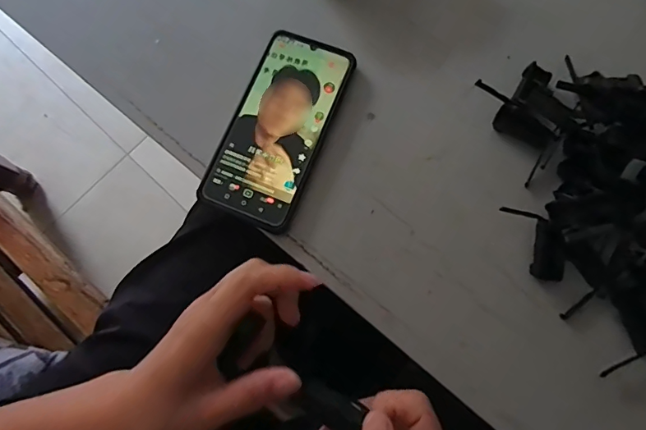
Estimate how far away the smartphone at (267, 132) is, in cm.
39.7
